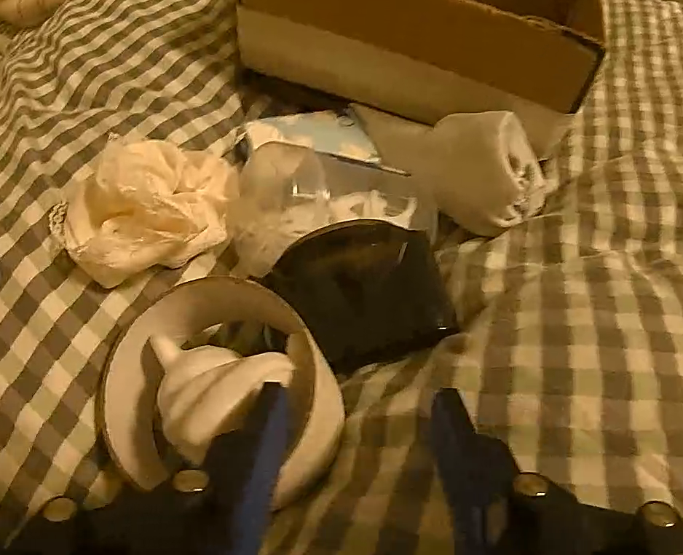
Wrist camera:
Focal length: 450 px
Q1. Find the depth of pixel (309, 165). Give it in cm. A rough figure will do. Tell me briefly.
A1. The depth of pixel (309, 165) is 21 centimeters.

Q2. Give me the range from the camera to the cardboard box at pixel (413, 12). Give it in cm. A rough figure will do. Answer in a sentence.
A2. The cardboard box at pixel (413, 12) appears at a camera distance of 21 centimeters.

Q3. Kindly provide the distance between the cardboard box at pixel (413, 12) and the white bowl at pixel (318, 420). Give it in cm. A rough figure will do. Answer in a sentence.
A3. The distance of the cardboard box at pixel (413, 12) from the white bowl at pixel (318, 420) is about 20 centimeters.

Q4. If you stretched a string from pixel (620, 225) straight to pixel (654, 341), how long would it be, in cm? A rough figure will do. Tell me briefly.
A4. Straight-line distance, pixel (620, 225) to pixel (654, 341): 9 centimeters.

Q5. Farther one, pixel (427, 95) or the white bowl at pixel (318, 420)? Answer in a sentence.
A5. Between pixel (427, 95) and the white bowl at pixel (318, 420), the greater distance from the camera belongs to pixel (427, 95).

